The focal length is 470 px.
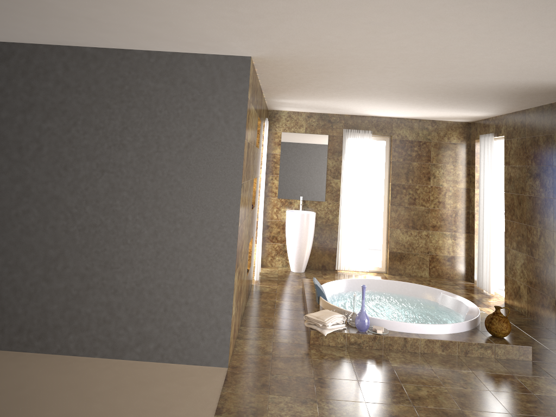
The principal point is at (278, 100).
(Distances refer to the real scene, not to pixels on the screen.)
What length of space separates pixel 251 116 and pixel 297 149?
3.36 m

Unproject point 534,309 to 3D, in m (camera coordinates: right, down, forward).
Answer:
(2.98, 2.43, 5.47)

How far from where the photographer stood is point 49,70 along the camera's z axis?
4.03 metres

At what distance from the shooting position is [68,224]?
3.85 m

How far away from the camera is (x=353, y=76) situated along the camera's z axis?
15.1ft

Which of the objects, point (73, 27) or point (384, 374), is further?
point (384, 374)

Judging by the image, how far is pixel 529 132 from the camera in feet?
19.1

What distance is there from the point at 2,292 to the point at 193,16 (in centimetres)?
278

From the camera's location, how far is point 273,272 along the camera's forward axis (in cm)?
702

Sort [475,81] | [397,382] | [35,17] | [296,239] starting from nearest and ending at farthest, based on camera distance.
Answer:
1. [35,17]
2. [397,382]
3. [475,81]
4. [296,239]

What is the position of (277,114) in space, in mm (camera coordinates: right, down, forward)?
(-5, 228, 7790)

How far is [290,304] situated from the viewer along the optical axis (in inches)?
215

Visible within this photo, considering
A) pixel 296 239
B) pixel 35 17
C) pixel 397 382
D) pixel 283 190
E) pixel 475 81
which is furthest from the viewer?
pixel 283 190

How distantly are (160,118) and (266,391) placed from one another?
86.8 inches

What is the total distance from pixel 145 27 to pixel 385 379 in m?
3.23

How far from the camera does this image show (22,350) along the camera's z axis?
372 centimetres

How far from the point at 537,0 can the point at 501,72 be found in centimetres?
177

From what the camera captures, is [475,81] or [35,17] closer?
[35,17]

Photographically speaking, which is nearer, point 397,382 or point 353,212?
point 397,382

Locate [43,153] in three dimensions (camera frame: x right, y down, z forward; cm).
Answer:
(-196, 45, 393)

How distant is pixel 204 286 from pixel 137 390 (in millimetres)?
824

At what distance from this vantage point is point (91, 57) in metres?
4.04

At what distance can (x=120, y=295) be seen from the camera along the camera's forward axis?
3764mm
